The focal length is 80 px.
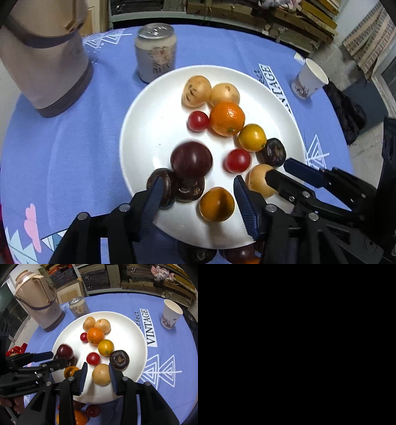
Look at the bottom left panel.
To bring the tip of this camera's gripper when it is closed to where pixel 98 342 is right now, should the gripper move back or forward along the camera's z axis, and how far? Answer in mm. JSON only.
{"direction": "forward", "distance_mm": 51}

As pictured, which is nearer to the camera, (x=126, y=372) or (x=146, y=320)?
(x=126, y=372)

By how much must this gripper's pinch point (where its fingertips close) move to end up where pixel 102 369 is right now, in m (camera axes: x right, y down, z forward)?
(0.009, 0.009, 0.010)

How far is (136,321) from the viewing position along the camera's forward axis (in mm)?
221

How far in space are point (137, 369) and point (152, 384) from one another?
63 millimetres

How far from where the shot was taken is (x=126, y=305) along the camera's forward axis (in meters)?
0.273

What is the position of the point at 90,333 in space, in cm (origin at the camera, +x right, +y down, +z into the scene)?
(-1.7, -2.8, 18.1)

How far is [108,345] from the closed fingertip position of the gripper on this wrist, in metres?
0.052

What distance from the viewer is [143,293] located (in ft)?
2.472

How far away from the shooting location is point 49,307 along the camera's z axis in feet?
0.871

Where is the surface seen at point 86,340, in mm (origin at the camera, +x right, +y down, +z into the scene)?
(-33, -15, 211)

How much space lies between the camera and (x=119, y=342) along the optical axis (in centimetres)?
19.5

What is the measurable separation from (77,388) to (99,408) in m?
0.108

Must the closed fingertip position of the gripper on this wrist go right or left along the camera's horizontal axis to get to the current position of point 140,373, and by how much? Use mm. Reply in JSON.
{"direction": "right", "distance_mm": 78}

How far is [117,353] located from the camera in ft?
0.507

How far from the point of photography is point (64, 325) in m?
0.321

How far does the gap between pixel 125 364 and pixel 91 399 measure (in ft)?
0.322

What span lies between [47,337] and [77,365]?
0.859 feet

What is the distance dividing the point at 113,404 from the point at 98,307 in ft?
1.133

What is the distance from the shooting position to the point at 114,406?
125mm

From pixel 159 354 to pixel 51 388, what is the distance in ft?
0.755

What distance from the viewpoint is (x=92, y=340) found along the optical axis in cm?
18.0

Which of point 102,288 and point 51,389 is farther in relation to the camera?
point 102,288

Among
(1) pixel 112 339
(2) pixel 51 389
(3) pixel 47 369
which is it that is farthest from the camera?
(1) pixel 112 339

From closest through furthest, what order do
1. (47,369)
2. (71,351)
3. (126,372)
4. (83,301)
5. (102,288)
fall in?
(47,369), (126,372), (71,351), (83,301), (102,288)

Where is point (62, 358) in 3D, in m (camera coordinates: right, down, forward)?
(-0.064, 0.024, 0.128)

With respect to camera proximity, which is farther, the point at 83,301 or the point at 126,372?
the point at 83,301
